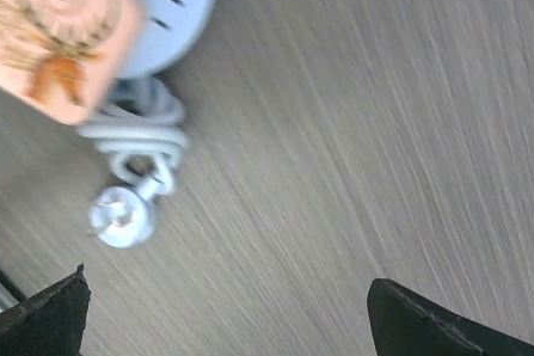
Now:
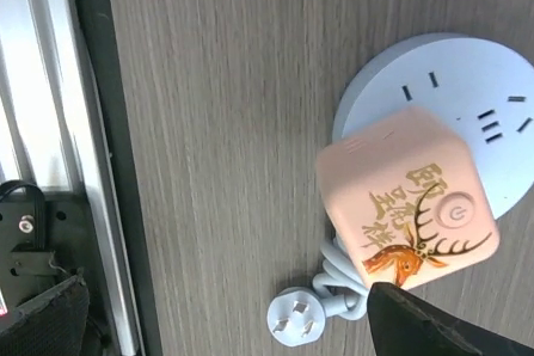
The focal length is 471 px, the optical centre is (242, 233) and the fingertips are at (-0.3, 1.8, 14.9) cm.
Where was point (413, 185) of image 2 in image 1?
out of view
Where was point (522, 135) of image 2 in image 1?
out of view
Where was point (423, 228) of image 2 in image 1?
[47, 26]
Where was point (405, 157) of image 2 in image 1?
out of view
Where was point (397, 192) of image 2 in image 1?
out of view
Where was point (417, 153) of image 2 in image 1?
out of view
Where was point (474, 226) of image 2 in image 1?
out of view
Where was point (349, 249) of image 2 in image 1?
[7, 88]
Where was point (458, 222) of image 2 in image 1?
[71, 1]
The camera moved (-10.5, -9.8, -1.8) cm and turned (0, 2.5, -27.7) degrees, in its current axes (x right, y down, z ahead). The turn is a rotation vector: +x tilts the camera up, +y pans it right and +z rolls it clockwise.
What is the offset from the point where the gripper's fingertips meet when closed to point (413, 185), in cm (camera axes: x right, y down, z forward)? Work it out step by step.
Same point in image 1: out of view, so can't triangulate
Depth ~ 17.5 cm
Right of the camera = (x - centre x) * depth / focal length = (413 - 242) * 17.5 / 471 = 6.4 cm
Down from the camera = (y - centre y) * depth / focal length = (185 - 233) * 17.5 / 471 = -1.8 cm
From the fingertips = (right, down, depth) - fingertips = (6.4, -1.8, 17.5) - (-0.3, 1.8, 14.9) = (6.7, -3.6, 2.6) cm
Between the fingers? no
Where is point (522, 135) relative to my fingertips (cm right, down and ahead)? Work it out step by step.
Same point in image 1: out of view, so can't triangulate
Depth ~ 22.2 cm
Right of the camera ~ 13.4 cm
Down from the camera ~ -4.7 cm
From the fingertips = (right, down, depth) - fingertips = (13.4, -4.7, 22.2) - (-0.3, 1.8, 14.9) = (13.7, -6.5, 7.3) cm
Between the fingers? no
